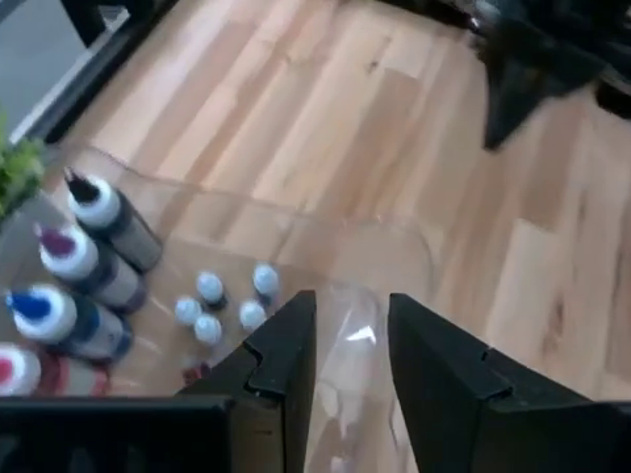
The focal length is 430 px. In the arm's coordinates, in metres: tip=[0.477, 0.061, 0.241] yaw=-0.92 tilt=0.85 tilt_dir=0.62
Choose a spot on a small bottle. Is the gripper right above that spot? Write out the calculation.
Small bottle: pixel (111, 221)
Going straight down, the gripper lands at: (322, 415)
Gap right in the picture ≈ -0.139 m
Gap up in the picture ≈ 0.105 m
Picture right, in the arm's axes = (cos(yaw), sin(yaw)) = (cos(-0.92), sin(-0.92)) = (0.606, -0.796)
Picture up, in the arm's axes = (-sin(yaw), cos(yaw)) = (0.796, 0.606)
Move = gap right × picture right + gap up × picture up = -0.139 × (0.606, -0.796) + 0.105 × (0.796, 0.606) = (-0.001, 0.174) m
Target = tip + move = (0.477, 0.061) + (-0.001, 0.174) = (0.476, 0.235) m
Distance to move = √((-0.001)² + 0.174²) = 0.174 m
Lined up (within 0.02 m)? 0.174 ≥ 0.02, so no
